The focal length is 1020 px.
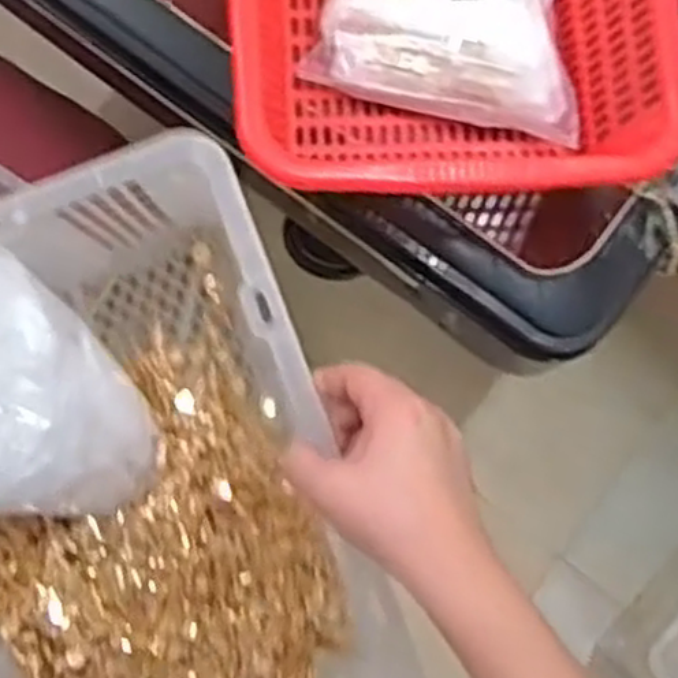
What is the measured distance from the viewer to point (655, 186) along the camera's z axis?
32.74 inches

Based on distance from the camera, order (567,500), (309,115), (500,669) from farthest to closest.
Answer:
(567,500) > (309,115) > (500,669)

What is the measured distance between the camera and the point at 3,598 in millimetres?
673

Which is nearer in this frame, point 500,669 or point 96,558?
point 500,669

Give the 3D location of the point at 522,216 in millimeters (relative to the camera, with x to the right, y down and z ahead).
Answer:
(142, -98, 829)

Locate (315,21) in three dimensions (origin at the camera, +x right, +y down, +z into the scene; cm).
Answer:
(-2.1, -26.3, 83.5)

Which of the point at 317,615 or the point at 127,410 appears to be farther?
the point at 317,615

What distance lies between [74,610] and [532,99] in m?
0.502

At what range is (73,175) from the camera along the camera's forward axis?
556 millimetres

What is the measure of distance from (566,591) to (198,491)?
39.63 inches

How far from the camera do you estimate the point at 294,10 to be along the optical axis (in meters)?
0.831

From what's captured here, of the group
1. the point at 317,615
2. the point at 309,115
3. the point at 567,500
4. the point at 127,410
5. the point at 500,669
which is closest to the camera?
the point at 500,669

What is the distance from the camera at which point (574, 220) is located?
32.26 inches

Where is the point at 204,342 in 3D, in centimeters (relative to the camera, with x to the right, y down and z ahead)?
(-9.8, 0.2, 72.7)

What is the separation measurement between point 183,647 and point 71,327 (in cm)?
23.7

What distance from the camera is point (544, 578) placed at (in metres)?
1.570

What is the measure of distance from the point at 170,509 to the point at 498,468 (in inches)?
36.88

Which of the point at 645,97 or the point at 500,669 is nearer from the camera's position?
the point at 500,669

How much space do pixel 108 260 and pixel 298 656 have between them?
1.008 feet

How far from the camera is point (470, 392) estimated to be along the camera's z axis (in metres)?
1.551

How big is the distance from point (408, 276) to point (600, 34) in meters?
0.243

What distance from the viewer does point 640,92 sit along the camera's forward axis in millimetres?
739

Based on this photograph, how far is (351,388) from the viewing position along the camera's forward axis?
0.538 meters
